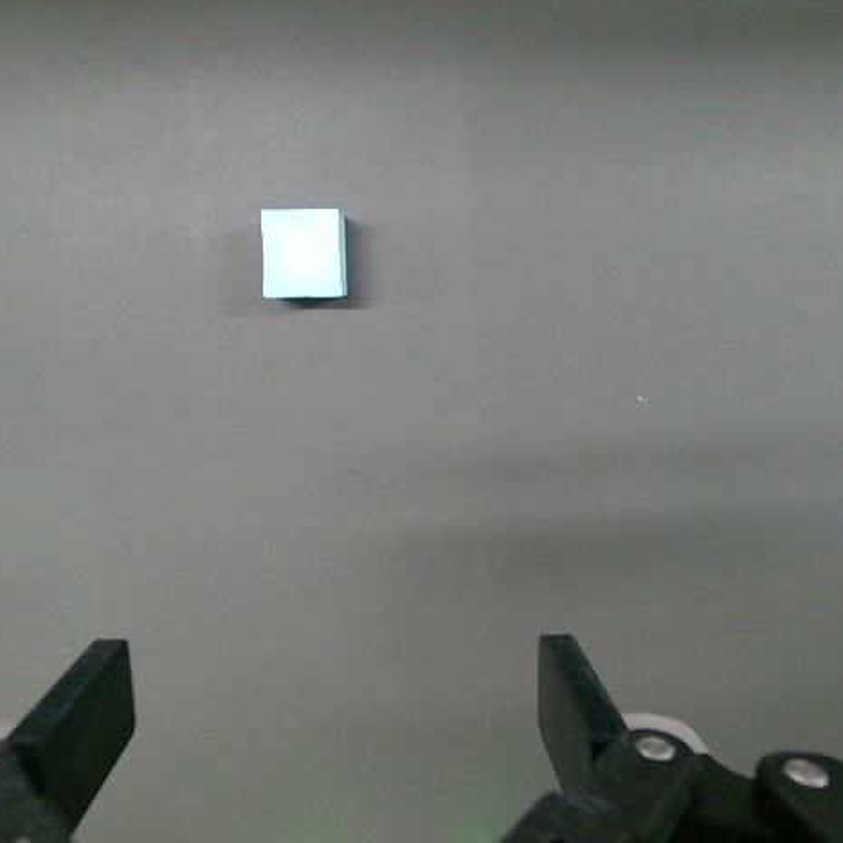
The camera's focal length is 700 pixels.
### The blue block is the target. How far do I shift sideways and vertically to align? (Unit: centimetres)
left 4.9cm and up 16.1cm

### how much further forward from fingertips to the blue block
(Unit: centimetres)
35.8cm

